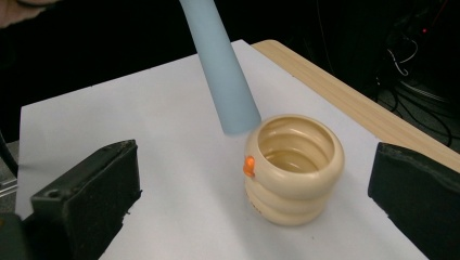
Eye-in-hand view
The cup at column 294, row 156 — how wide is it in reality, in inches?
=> 3.6 in
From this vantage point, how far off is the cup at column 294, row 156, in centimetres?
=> 27.8 cm
